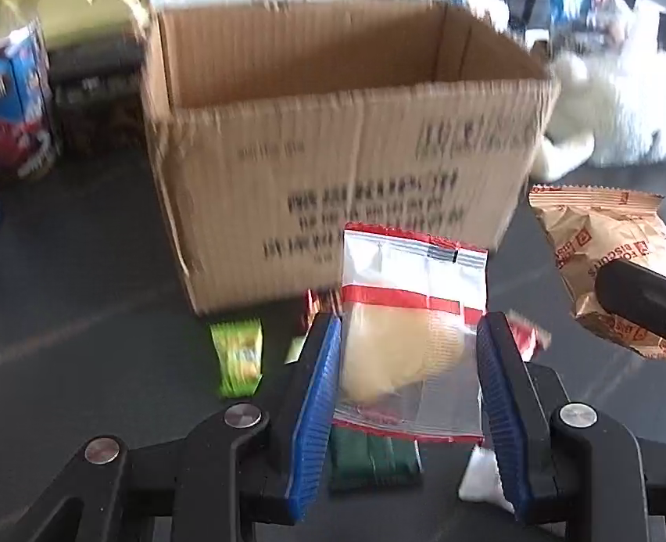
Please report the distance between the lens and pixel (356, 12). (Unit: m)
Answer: 0.322
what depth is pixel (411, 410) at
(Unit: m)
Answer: 0.119
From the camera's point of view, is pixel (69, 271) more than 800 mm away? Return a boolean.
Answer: false
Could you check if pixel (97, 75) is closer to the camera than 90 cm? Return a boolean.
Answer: true
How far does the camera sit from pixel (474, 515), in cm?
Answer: 23.2
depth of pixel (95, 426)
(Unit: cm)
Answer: 25.6
